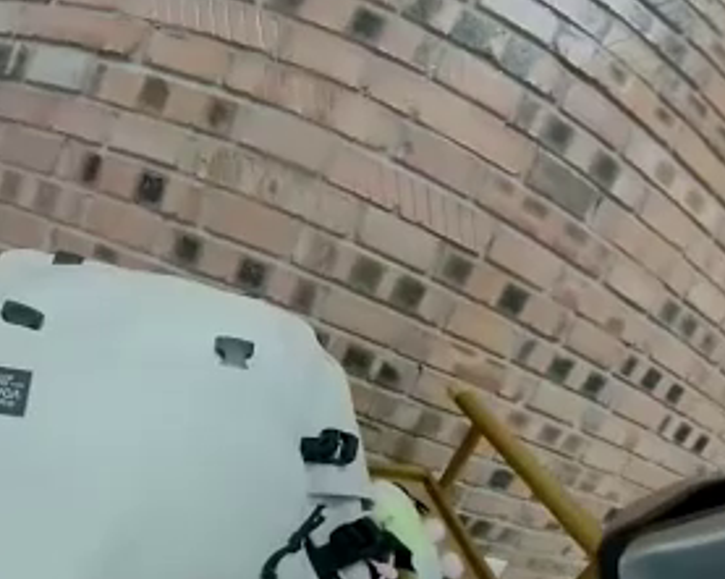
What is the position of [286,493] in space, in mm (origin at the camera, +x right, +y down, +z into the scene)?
(-57, 137, 248)

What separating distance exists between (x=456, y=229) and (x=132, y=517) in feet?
1.645

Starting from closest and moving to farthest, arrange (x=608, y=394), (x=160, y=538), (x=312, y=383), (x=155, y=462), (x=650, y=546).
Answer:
(x=650, y=546) < (x=160, y=538) < (x=155, y=462) < (x=312, y=383) < (x=608, y=394)

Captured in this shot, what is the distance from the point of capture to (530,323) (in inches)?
22.92

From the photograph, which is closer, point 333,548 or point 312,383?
point 333,548

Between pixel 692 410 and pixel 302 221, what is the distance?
805 millimetres

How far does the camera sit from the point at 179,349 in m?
0.290

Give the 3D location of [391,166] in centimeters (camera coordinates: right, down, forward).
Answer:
(3.6, -16.6, 54.9)

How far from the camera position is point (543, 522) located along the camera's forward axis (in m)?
0.653

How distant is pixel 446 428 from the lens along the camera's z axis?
0.614 m

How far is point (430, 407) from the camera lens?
0.607m

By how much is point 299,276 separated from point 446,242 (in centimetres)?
20.9

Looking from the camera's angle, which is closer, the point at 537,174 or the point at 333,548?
the point at 333,548

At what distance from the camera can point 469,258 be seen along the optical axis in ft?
1.860

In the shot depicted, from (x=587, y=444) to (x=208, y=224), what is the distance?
28.86 inches

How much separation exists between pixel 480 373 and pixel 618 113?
0.454 meters

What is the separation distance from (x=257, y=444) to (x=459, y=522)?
0.933 ft

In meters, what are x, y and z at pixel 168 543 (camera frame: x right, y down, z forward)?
(-0.116, 0.133, 0.185)

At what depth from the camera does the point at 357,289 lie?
57.6 centimetres

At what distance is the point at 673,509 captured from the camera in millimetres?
96

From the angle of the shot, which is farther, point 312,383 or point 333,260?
point 333,260

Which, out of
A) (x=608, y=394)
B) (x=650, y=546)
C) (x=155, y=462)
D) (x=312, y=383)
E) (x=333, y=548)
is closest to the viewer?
(x=650, y=546)

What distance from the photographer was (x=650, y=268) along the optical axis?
0.565 meters
